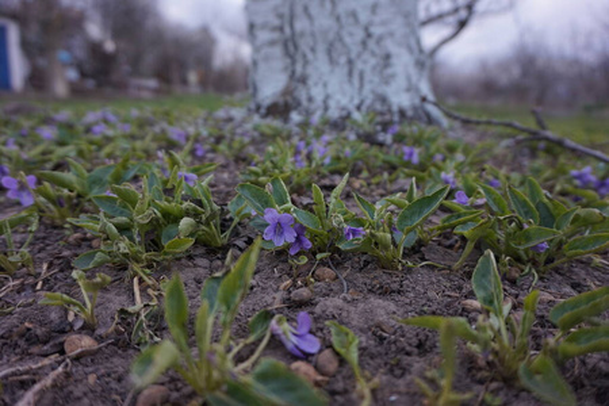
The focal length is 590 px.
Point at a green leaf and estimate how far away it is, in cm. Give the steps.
Position in the image: (237, 282)
Edge pixels: (222, 324), (257, 237)
Size in pixels = sqrt((257 - 222)**2 + (324 - 237)**2) = 94 px
Real size ~ 3.4 cm
Depth = focal length * real size / size in pixels = 590 * 3.4 / 94 = 21.3 cm
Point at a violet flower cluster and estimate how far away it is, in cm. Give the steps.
Position in the image: (286, 232)
Edge pixels: (264, 214), (307, 249)
Size in pixels = sqrt((307 - 264)**2 + (249 - 214)**2) = 55 px
Real size ~ 2.6 cm
Depth = focal length * real size / size in pixels = 590 * 2.6 / 55 = 27.9 cm
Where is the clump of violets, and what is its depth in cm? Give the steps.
Position in the image: (297, 334)
Edge pixels: (274, 318), (317, 352)
Size in pixels = sqrt((317 - 274)**2 + (352 - 318)**2) = 55 px
Real size ~ 2.1 cm
Depth = focal length * real size / size in pixels = 590 * 2.1 / 55 = 22.5 cm
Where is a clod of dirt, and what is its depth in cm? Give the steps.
Position in the image: (309, 372)
Edge pixels: (292, 363), (325, 383)
Size in pixels = sqrt((325 - 292)**2 + (383 - 363)**2) = 39 px
Real size ~ 1.4 cm
Depth = focal length * real size / size in pixels = 590 * 1.4 / 39 = 21.2 cm
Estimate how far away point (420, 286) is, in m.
0.275
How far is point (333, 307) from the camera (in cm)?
25.6
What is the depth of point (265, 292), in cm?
27.2
